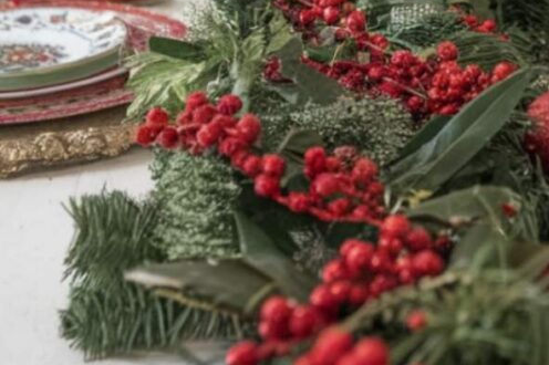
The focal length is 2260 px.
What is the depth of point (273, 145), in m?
2.084
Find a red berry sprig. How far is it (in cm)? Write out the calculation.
Location: (268, 171)
Edges: (149, 111), (383, 206)
Apparent size = √((383 - 149)² + (206 - 111)²) = 253 px
True size ≈ 22.4 cm
Distance = focal length · true size / apparent size = 2260 · 22.4 / 253 = 200.1 cm
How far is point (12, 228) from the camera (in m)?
2.194
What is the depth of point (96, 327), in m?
2.005
